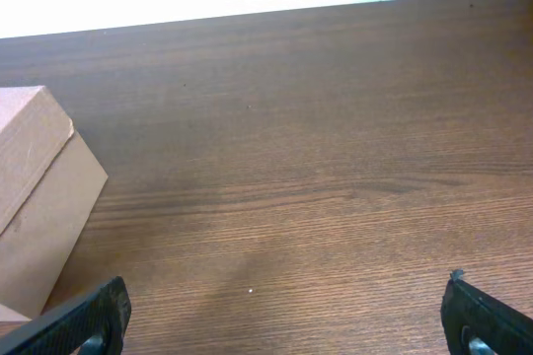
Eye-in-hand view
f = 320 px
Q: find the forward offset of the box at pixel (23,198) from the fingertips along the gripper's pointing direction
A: Approximately 11 centimeters.
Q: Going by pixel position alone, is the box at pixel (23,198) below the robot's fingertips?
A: No.
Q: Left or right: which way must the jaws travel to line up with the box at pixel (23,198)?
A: Left, that's it.
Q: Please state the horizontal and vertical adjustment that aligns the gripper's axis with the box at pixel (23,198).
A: Shift 17 centimeters to the left and 3 centimeters down.
